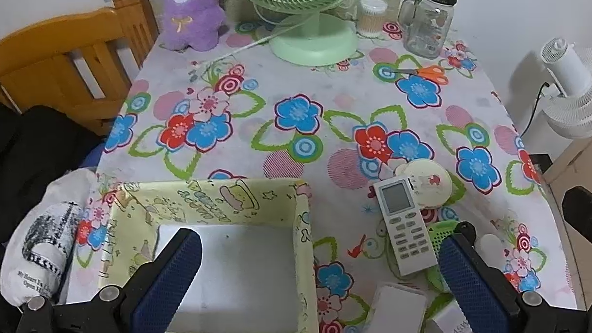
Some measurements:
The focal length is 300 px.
Report the point-to-point distance between the swab pot at [374, 15] and the flat white case at [392, 323]. Answer in centimetres.
=> About 52 centimeters apart.
For a 7 centimeters opening, is the white remote narrow enough? Return a boolean.
=> true
Figure out whether the swab pot or the flat white case is nearer the camera.
=> The flat white case, it seems.
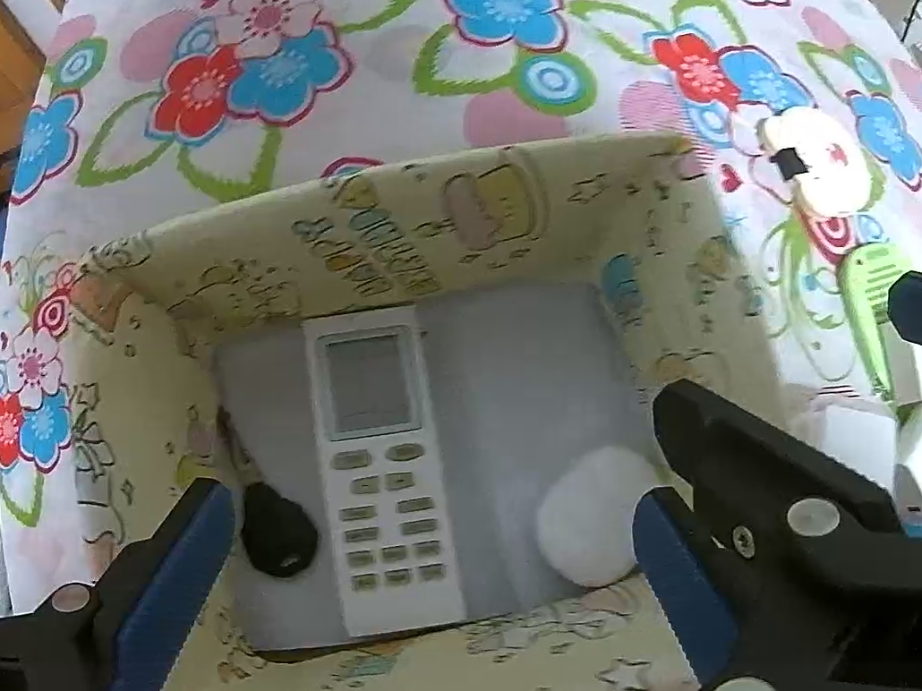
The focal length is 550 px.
Report the point-to-point distance between the white remote control at [380, 454] and the pale yellow fabric box at [515, 185]. Answer in centimetres.
=> About 10 centimeters apart.
For a 6 centimeters opening, is the white remote control narrow enough? Return a boolean.
=> true
Figure out whether the pale yellow fabric box or the white remote control is nearer the camera.
=> The pale yellow fabric box, it seems.
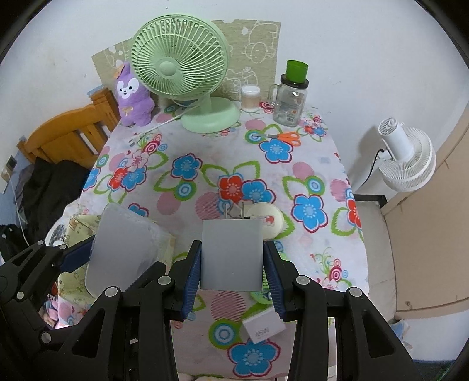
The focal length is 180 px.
Report the point-to-point distance between the case at [123, 249] and the flowered table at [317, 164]. Answer in centimetres.
=> About 42 centimeters apart.
For a 7.1 centimeters opening, is the grey plug-in charger block narrow enough? Return a boolean.
=> true
Figure out whether the grey plug-in charger block or the flowered table is nearer the camera.
=> The grey plug-in charger block, it seems.
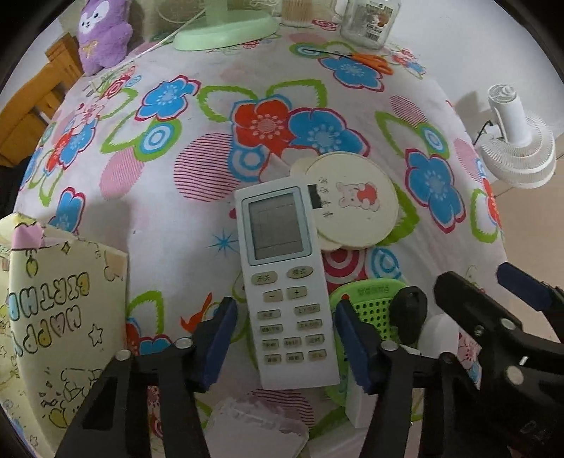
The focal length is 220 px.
Report the point-to-point distance between the white remote control at [282, 281] and the flowered tablecloth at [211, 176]. Answer in centimetres.
=> About 9 centimeters apart.
Figure out whether the bear or the white remote control is nearer the camera.
=> The white remote control, it seems.
